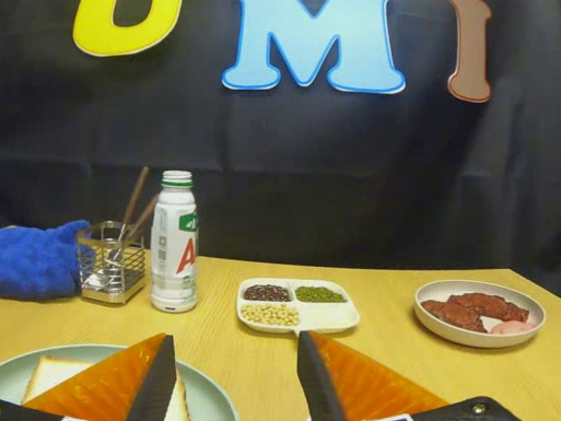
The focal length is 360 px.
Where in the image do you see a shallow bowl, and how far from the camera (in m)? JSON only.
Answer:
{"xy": [480, 312], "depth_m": 0.452}

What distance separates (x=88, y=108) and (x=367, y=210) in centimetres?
63.3

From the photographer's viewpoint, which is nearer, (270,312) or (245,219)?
(270,312)

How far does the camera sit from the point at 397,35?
2.040ft

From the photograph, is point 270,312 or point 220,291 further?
point 220,291

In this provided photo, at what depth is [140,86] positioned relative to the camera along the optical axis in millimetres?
651

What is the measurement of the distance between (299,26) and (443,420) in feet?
2.395

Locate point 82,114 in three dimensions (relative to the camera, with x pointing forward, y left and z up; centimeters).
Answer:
(65.7, 42.0, 23.6)

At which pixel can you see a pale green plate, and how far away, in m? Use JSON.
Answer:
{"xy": [1, 385], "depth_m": 0.191}

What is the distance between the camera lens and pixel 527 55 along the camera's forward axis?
24.30 inches

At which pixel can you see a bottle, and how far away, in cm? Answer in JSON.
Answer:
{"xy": [174, 243], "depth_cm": 42.6}

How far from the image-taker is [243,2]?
62.0 cm

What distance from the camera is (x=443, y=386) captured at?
29.8cm

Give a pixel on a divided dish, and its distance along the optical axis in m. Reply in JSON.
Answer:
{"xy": [297, 305], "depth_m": 0.479}

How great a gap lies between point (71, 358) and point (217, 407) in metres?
0.148

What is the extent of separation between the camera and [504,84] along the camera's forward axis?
0.638 m

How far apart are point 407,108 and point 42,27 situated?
2.872ft

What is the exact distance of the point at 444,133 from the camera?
66.5cm

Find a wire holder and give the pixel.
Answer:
(110,260)

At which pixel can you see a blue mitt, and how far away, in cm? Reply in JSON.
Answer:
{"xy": [28, 260], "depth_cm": 39.2}

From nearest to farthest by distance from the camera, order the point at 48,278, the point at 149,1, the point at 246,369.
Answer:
1. the point at 246,369
2. the point at 48,278
3. the point at 149,1

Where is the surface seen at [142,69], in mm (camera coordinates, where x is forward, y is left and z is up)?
(646, 278, 334)

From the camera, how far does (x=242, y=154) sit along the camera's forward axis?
2.197ft
